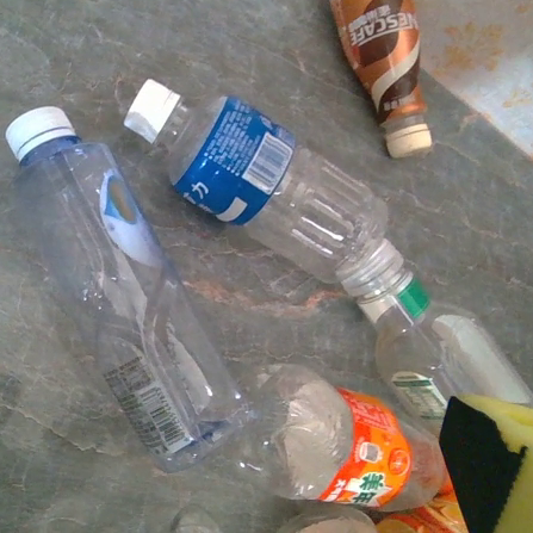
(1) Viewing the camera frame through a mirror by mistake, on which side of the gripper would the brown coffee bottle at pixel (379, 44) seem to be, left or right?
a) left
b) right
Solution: a)
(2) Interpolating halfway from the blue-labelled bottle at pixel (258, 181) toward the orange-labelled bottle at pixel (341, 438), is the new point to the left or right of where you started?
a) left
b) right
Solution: b)
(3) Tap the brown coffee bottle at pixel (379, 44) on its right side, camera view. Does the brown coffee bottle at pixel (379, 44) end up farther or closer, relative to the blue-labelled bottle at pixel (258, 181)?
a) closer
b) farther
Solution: a)
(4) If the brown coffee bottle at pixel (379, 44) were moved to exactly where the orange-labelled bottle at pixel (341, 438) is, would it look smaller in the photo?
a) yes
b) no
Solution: b)
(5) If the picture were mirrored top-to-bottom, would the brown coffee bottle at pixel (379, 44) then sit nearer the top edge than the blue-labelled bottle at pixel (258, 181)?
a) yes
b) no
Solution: b)
